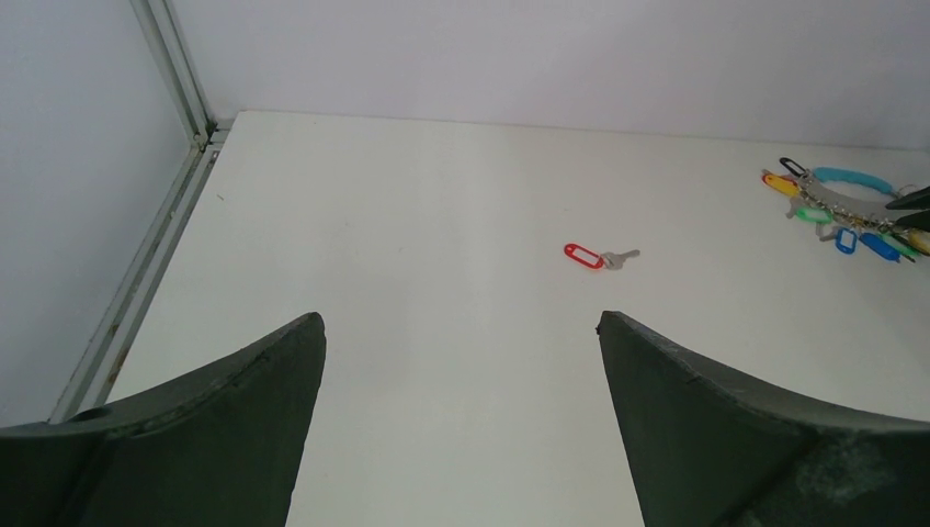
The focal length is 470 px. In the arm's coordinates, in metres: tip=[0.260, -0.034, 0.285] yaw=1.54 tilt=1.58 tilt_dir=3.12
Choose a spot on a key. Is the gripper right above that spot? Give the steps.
Key: at (614, 260)
Going straight down, the gripper lands at: (432, 520)
Gap right in the picture ≈ 0.199 m
Gap up in the picture ≈ 0.277 m
Picture right, in the arm's axes = (cos(yaw), sin(yaw)) = (cos(1.54), sin(1.54)) = (0.031, 1.000)
Picture up, in the arm's axes = (-sin(yaw), cos(yaw)) = (-1.000, 0.031)
Move = gap right × picture right + gap up × picture up = 0.199 × (0.031, 1.000) + 0.277 × (-1.000, 0.031) = (-0.271, 0.208) m
Goal = tip + move = (0.260, -0.034) + (-0.271, 0.208) = (-0.011, 0.174) m
Distance to move = √((-0.271)² + 0.208²) = 0.342 m
Lined up (within 0.02 m)? 0.342 ≥ 0.02, so no
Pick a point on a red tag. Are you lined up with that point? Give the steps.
Red tag: at (586, 257)
Going straight down, the gripper lands at: (432, 520)
Gap right in the picture ≈ 0.164 m
Gap up in the picture ≈ 0.278 m
Picture right, in the arm's axes = (cos(yaw), sin(yaw)) = (cos(1.54), sin(1.54)) = (0.031, 1.000)
Picture up, in the arm's axes = (-sin(yaw), cos(yaw)) = (-1.000, 0.031)
Move = gap right × picture right + gap up × picture up = 0.164 × (0.031, 1.000) + 0.278 × (-1.000, 0.031) = (-0.273, 0.173) m
Goal = tip + move = (0.260, -0.034) + (-0.273, 0.173) = (-0.013, 0.139) m
Distance to move = √((-0.273)² + 0.173²) = 0.323 m
Lined up (within 0.02 m)? 0.323 ≥ 0.02, so no
